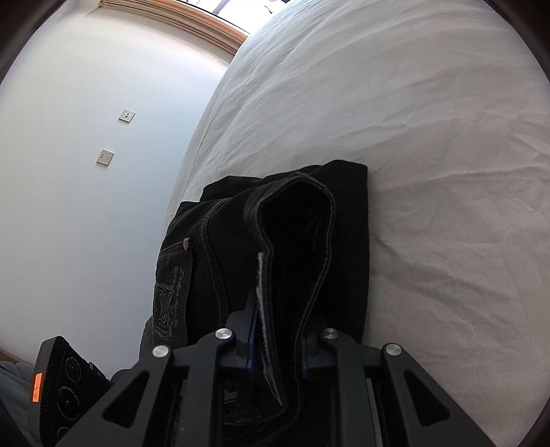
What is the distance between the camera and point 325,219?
0.102 meters

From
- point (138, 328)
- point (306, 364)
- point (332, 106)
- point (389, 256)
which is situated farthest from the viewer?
point (138, 328)

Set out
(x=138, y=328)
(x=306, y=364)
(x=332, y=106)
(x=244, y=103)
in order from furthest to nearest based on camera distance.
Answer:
(x=138, y=328) > (x=244, y=103) > (x=332, y=106) > (x=306, y=364)

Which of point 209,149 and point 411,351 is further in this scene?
point 209,149

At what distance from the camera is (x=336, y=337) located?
7.7 cm

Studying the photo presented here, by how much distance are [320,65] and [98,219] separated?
1.219 meters

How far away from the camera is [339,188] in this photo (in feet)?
0.364

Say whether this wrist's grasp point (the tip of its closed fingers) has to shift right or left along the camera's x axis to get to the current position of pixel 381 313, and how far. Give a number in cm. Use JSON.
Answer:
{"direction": "right", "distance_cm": 4.9}

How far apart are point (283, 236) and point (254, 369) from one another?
2.49 inches

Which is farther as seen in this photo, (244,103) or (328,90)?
(244,103)

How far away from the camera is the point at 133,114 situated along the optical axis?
0.958 m

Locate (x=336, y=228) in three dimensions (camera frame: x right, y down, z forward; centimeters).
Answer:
(3.1, -0.6, 10.7)

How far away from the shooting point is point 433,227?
80mm

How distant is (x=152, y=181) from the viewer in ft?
3.521

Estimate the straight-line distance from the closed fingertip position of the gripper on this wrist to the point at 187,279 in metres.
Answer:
0.086

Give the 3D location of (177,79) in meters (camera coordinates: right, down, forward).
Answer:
(-0.787, -1.274, 1.173)

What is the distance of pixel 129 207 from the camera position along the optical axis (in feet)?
3.182

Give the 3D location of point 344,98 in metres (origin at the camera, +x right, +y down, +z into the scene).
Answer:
(0.055, -0.115, 0.137)

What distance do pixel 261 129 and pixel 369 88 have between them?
13.1 centimetres

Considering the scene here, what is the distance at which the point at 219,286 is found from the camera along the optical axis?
0.485 feet

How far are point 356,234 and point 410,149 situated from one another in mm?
61

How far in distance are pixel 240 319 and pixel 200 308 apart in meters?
0.080

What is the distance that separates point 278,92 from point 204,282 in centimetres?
23.0

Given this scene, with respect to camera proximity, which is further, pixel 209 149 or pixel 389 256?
pixel 209 149

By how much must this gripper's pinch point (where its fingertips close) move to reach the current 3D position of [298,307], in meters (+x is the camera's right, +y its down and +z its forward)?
(0.009, -0.005, -0.035)

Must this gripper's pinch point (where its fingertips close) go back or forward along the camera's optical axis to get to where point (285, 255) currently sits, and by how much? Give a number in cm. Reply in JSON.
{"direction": "back", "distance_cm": 2.5}

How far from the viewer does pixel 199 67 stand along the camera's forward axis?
1315 millimetres
